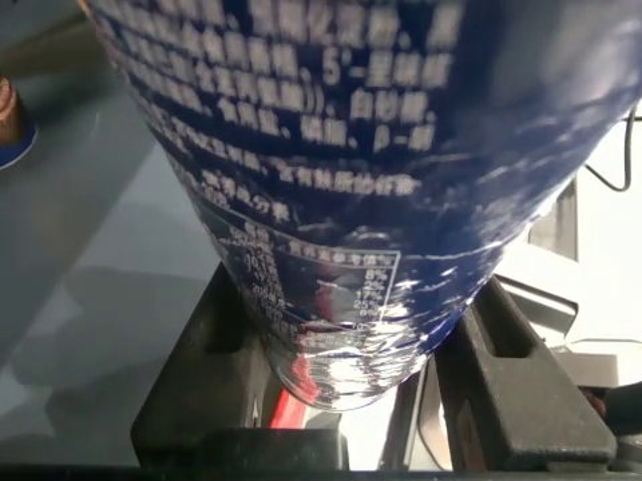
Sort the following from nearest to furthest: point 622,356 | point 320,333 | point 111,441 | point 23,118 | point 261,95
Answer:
point 261,95
point 320,333
point 111,441
point 23,118
point 622,356

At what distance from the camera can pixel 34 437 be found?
19.2 centimetres

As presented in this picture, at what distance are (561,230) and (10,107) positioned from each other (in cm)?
49.3

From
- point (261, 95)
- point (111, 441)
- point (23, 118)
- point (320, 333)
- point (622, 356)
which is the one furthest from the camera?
point (622, 356)

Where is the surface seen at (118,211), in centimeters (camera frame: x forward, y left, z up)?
(27.1, 12.8, 1.8)

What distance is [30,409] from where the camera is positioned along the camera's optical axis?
0.649ft

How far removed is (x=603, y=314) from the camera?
42.7cm

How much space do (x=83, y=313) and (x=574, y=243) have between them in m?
0.456

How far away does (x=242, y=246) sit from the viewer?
0.063 meters

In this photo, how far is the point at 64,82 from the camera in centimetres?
32.2

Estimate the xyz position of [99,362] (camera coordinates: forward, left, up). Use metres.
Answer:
(0.218, 0.113, -0.062)

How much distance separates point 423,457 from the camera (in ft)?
1.144

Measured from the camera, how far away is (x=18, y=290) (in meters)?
0.227

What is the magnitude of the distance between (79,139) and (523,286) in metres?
0.394

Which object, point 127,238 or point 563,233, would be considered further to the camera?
point 563,233

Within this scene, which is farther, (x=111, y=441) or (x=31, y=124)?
(x=31, y=124)

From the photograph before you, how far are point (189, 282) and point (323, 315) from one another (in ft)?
0.661

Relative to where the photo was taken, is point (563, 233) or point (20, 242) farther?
point (563, 233)

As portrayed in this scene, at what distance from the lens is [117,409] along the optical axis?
8.16 inches

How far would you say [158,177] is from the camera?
295 mm

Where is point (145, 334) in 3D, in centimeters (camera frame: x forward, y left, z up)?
(23.2, 9.5, -5.1)

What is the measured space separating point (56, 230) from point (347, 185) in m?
0.260
